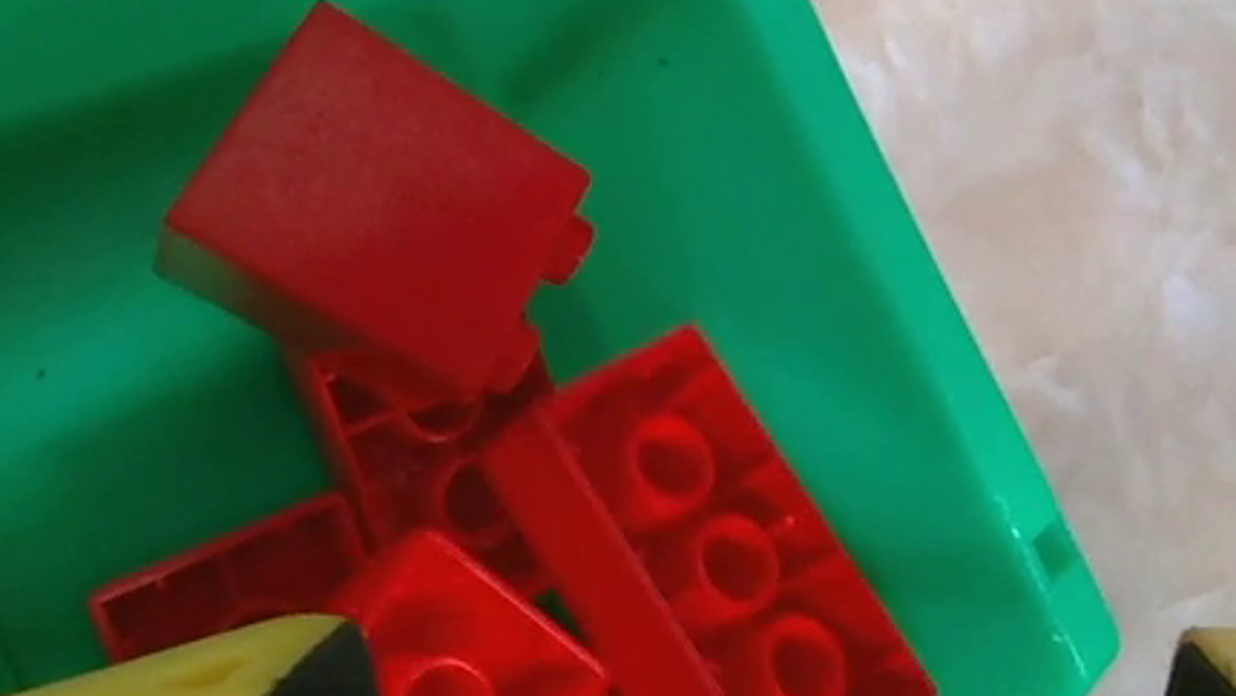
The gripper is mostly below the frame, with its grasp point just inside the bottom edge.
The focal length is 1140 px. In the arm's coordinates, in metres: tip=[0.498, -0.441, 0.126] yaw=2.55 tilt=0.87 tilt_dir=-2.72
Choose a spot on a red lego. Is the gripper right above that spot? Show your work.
Red lego: at (771, 685)
Spot straight below the gripper: (528, 636)
Offset right in the picture ≈ 0.028 m
Offset up in the picture ≈ -0.006 m
Picture right, in the arm's axes = (cos(yaw), sin(yaw)) = (cos(2.55), sin(2.55)) = (-0.830, 0.558)
Picture up, in the arm's axes = (-sin(yaw), cos(yaw)) = (-0.558, -0.830)
Move = offset right · picture right + offset up · picture up = 0.028 · (-0.830, 0.558) + (-0.006) · (-0.558, -0.830) = (-0.020, 0.021) m
New position = tip + move = (0.498, -0.441) + (-0.020, 0.021) = (0.478, -0.420) m
Distance to move = √((-0.020)² + 0.021²) = 0.029 m
Lined up (within 0.02 m)? 0.029 ≥ 0.02, so no
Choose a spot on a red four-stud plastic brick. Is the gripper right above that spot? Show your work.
Red four-stud plastic brick: at (280, 565)
Spot straight below the gripper: (528, 636)
Offset right in the picture ≈ -0.026 m
Offset up in the picture ≈ 0.008 m
Picture right, in the arm's axes = (cos(yaw), sin(yaw)) = (cos(2.55), sin(2.55)) = (-0.830, 0.558)
Picture up, in the arm's axes = (-sin(yaw), cos(yaw)) = (-0.558, -0.830)
Move = offset right · picture right + offset up · picture up = -0.026 · (-0.830, 0.558) + 0.008 · (-0.558, -0.830) = (0.017, -0.021) m
New position = tip + move = (0.498, -0.441) + (0.017, -0.021) = (0.515, -0.462) m
Distance to move = √(0.017² + (-0.021)²) = 0.027 m
Lined up (within 0.02 m)? 0.027 ≥ 0.02, so no
